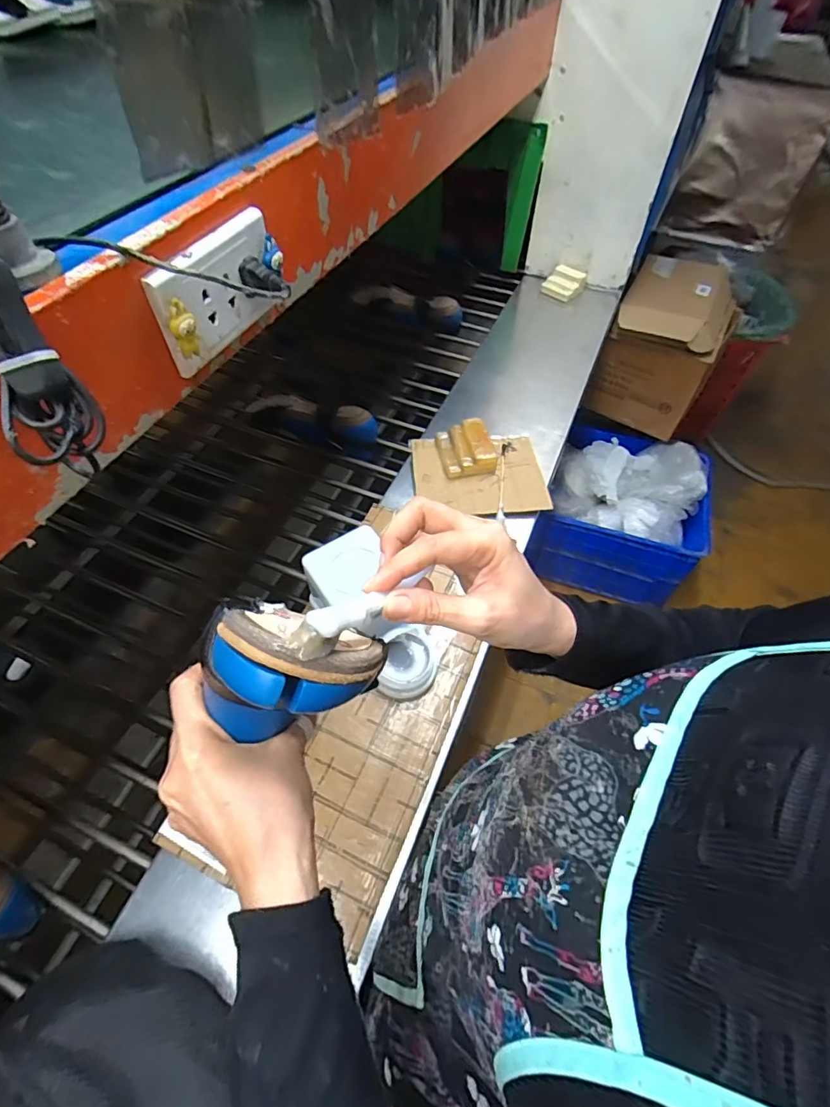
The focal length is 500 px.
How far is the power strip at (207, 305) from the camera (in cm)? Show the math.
Endpoints: (150, 308), (266, 231)
Real size ≈ 9.9 cm
Size in pixels = √((266 - 150)² + (308 - 231)²) = 139 px
Distance from the camera = focal length × real size / size in pixels = 500 × 9.9 / 139 = 35.6 cm
